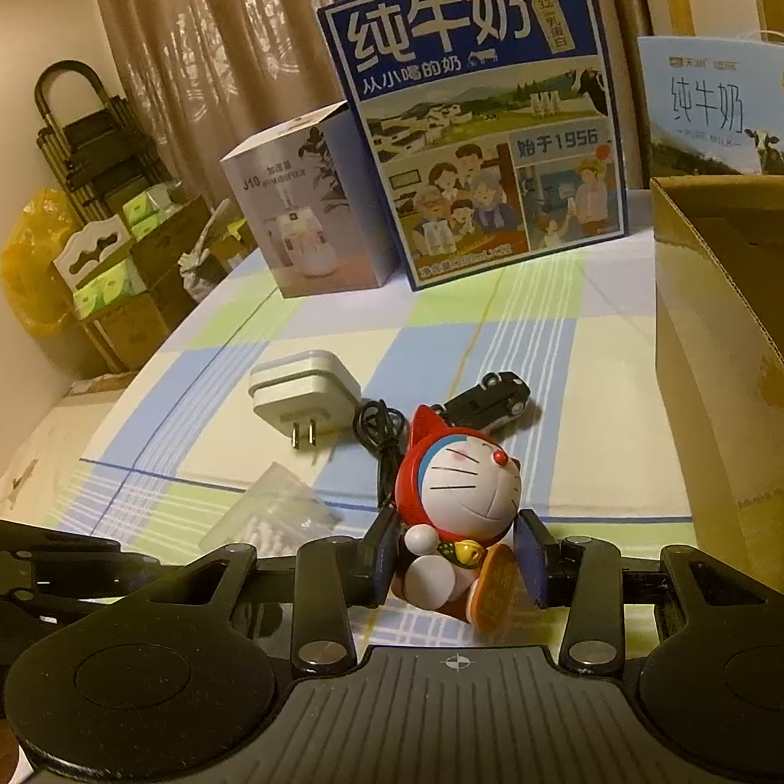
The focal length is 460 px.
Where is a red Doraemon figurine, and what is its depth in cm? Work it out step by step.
Pixel: (456, 479)
Opposite edges: (450, 614), (461, 428)
Apparent span = √((461 − 450)² + (614 − 428)²) = 186 px
True span ≈ 5.7 cm
Depth = focal length × true span / apparent span = 460 × 5.7 / 186 = 14.1 cm
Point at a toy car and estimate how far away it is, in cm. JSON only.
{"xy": [500, 396], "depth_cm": 26.5}
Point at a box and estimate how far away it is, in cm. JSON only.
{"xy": [302, 181], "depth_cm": 37.3}
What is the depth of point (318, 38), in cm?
103.9
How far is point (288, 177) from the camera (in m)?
0.372
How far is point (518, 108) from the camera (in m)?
0.320
